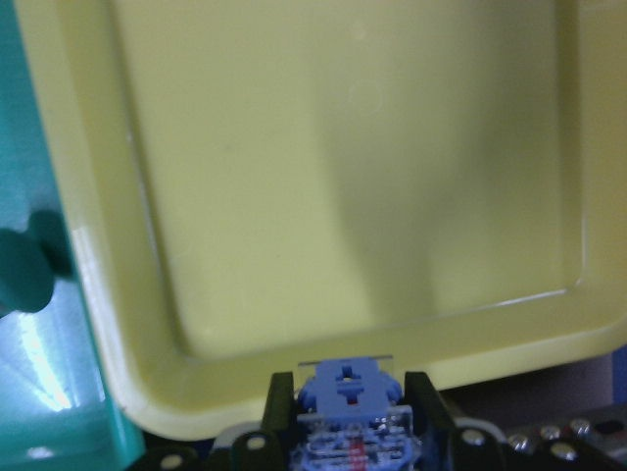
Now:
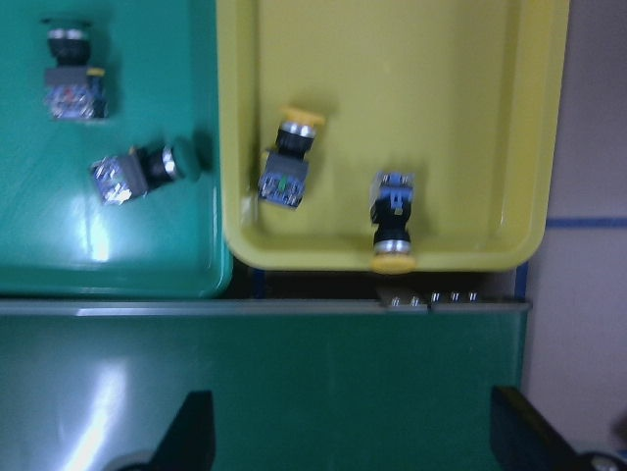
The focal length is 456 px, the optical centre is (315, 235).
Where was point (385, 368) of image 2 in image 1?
out of view
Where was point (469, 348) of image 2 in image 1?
out of view
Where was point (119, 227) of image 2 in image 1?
out of view
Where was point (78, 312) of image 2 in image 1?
out of view
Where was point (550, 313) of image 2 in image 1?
out of view
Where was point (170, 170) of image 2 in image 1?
out of view
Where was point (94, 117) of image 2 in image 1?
out of view
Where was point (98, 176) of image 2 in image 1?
out of view
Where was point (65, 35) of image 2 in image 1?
out of view
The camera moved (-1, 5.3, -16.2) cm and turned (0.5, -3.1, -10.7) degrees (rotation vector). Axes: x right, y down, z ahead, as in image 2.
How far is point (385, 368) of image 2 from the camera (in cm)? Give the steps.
Match in image 1: out of view, so can't triangulate
Depth ~ 35.0 cm
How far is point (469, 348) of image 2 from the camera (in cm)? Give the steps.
Match in image 1: out of view, so can't triangulate
Depth ~ 34.9 cm
